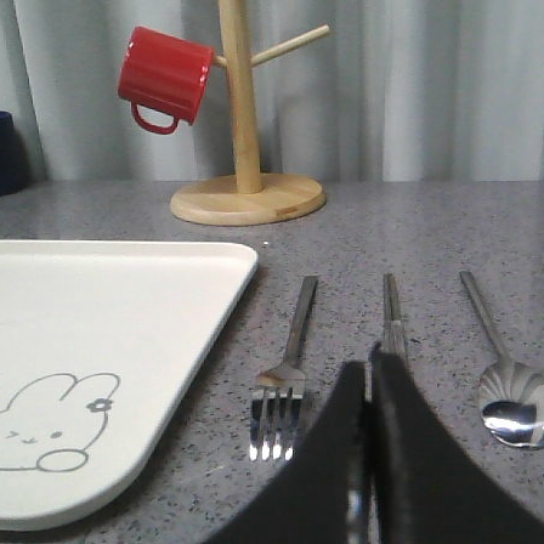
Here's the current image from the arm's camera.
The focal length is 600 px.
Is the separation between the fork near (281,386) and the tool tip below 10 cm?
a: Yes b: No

b: No

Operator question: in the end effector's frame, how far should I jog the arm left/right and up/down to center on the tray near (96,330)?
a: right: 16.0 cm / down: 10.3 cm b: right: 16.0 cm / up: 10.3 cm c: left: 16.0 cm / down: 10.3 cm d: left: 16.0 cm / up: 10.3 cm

c: left: 16.0 cm / down: 10.3 cm

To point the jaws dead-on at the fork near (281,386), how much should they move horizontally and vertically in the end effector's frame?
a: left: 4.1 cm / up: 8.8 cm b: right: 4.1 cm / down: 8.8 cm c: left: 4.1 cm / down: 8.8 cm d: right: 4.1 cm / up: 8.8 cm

c: left: 4.1 cm / down: 8.8 cm

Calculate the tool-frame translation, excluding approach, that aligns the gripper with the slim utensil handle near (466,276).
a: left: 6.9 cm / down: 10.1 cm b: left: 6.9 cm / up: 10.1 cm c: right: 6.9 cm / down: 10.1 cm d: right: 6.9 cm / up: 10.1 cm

c: right: 6.9 cm / down: 10.1 cm

